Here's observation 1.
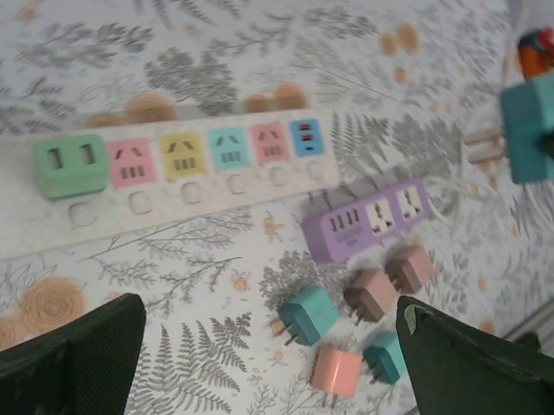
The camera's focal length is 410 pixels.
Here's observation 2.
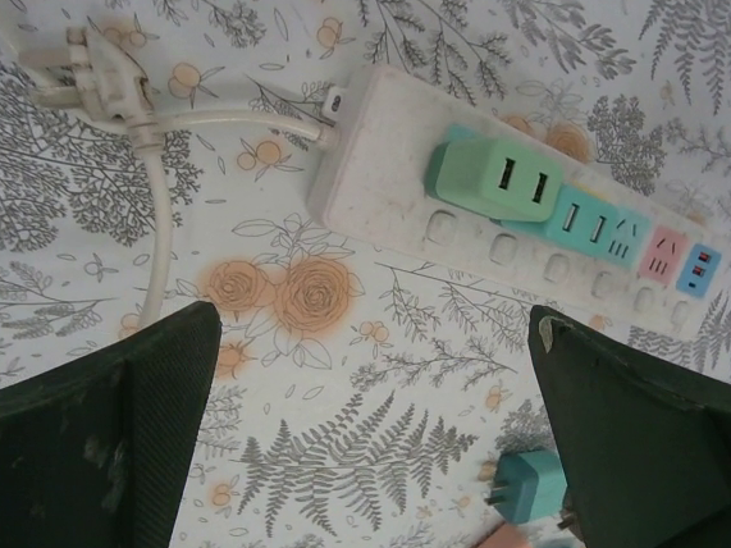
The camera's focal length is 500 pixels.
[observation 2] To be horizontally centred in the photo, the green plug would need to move left.
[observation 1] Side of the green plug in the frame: left.
